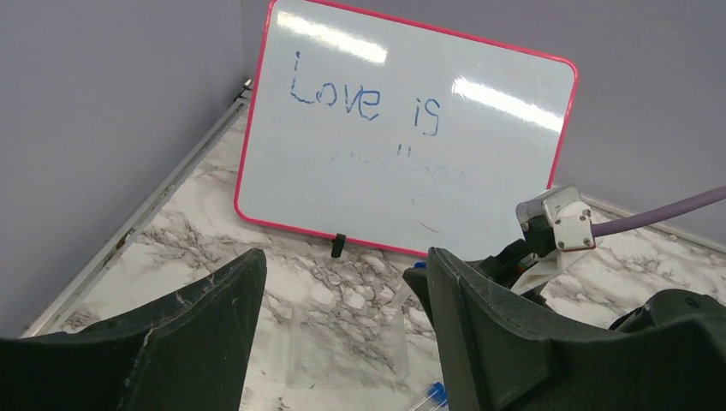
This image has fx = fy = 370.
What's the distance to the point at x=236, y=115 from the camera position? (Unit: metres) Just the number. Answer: 0.666
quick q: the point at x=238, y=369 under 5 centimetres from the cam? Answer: No
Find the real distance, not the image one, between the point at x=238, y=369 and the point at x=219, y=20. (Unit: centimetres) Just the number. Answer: 61.7
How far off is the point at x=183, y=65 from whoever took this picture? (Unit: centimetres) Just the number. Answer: 53.0
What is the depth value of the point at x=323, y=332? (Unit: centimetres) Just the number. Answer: 44.7
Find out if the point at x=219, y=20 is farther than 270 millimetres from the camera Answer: Yes
